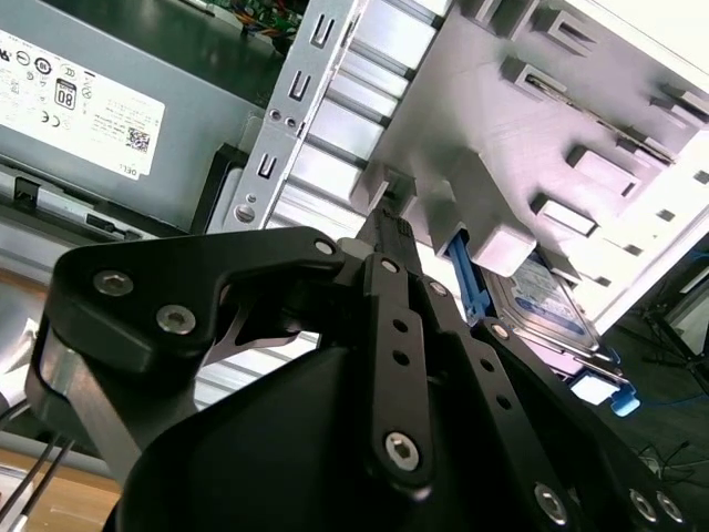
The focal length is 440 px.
The distance between the camera and the disk @ column 543, row 297 comes out to 32 centimetres.
A straight line from the point at column 78, row 415 to the disk @ column 543, row 297 would be 30 centimetres long.
The point at column 335, row 182 sits 38 centimetres from the camera.
The picture puts the point at column 358, row 142 at a depth of 36 centimetres.
The segment joining the point at column 126, row 412 and the point at column 358, row 142 has a length of 32 centimetres.
The z-distance from the camera to the point at column 422, row 390 is 8 centimetres.
The point at column 126, row 412 has a depth from the camera of 7 centimetres.
The point at column 447, row 382 lies at a distance from the point at column 335, row 182 of about 30 centimetres.
